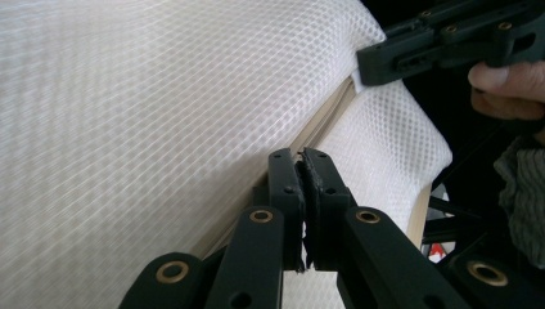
[request] How big is the depth gap between the surface at 172,48 and the surface at 152,174?
[reply] 23 mm
[request] quick q: the surface at 153,115 farther from cam than the surface at 402,201?
[reply] nope
[request] Guess how far the surface at 293,72 is from the lens.
[reply] 148 mm
[request] Tell me how far into the scene the surface at 325,219 sits, measured from the camera.
[reply] 79 mm
[request] Roughly how far is the surface at 325,219 from the surface at 153,115 in the actual scene?
[reply] 77 mm
[request] The surface at 98,160 is how far from the camera?
[reply] 95 mm
